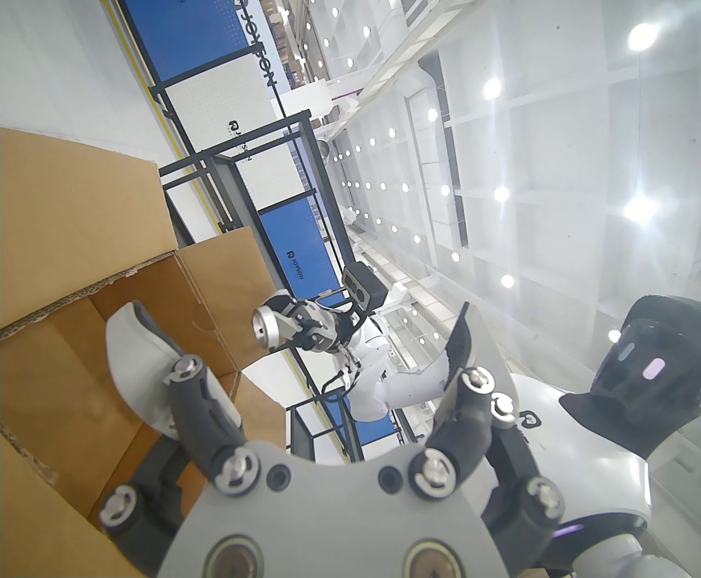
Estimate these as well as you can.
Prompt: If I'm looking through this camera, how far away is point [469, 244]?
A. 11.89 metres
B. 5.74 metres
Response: B

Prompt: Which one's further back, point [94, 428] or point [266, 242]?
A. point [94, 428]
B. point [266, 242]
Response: B

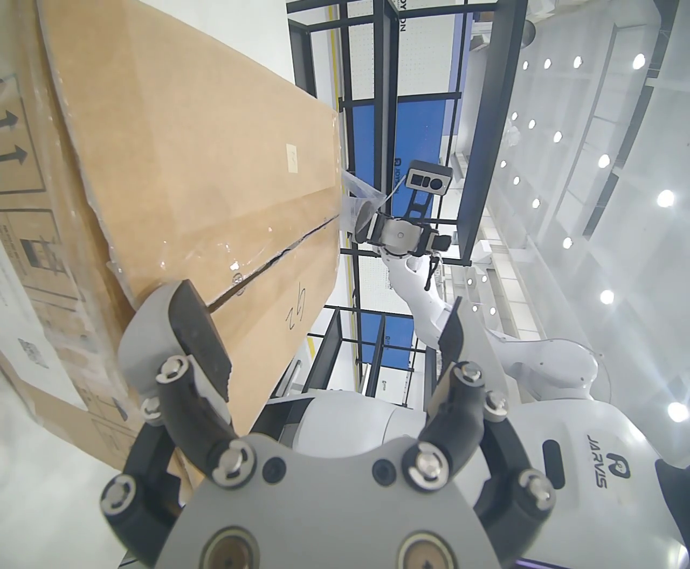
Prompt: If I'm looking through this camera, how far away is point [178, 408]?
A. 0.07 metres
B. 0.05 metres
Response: A

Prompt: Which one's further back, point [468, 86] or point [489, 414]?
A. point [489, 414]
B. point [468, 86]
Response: B

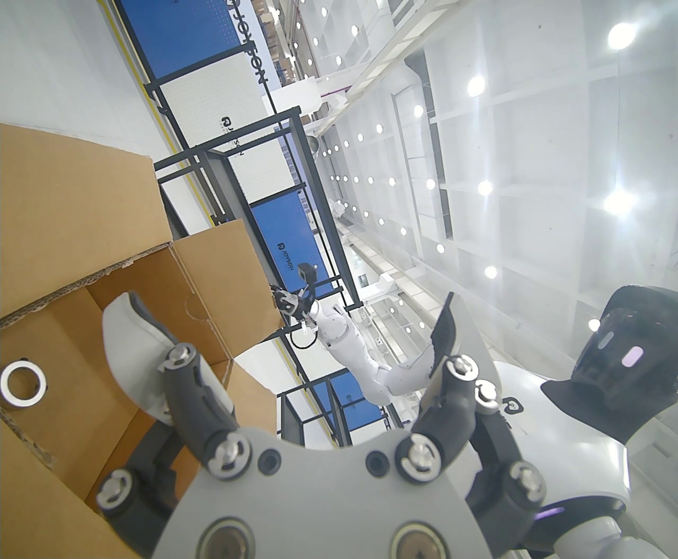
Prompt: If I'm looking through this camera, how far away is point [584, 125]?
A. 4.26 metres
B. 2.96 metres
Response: B

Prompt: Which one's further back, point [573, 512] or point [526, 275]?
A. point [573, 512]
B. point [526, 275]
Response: B

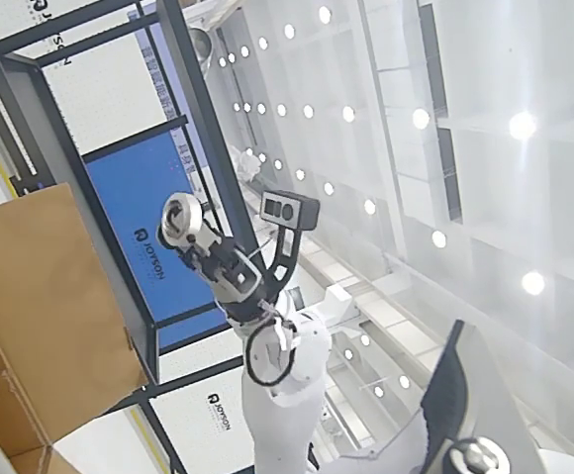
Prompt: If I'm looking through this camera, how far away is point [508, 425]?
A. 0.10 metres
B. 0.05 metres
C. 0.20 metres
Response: A

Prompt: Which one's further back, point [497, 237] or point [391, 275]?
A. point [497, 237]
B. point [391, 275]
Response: B

